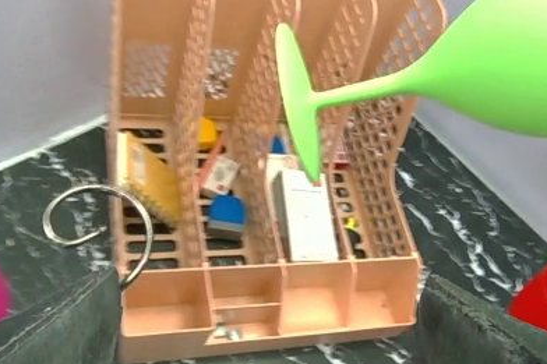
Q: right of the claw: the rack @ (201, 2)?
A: no
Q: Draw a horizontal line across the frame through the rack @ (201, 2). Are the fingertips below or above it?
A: below
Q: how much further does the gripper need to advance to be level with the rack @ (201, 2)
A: 16.3 in
